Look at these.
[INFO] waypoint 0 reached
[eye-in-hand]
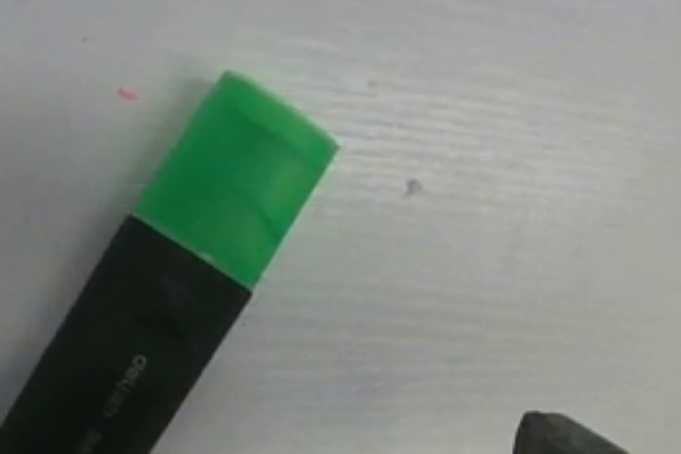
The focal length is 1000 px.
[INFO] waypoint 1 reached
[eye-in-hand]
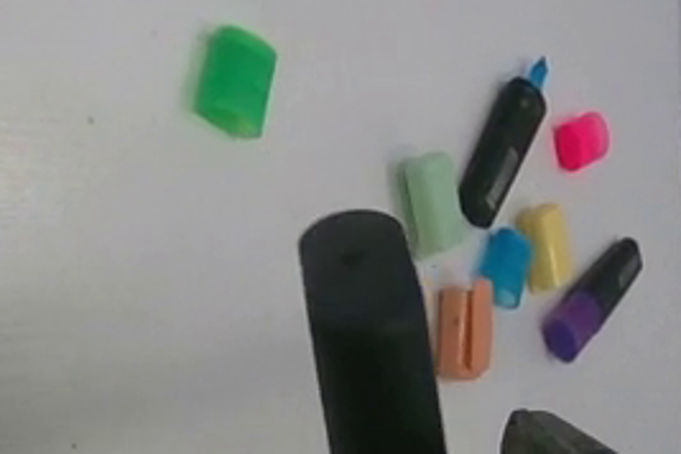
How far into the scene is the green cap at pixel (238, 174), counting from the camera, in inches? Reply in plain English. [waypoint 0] Looking through the camera, the green cap at pixel (238, 174) is about 7.0 in away.
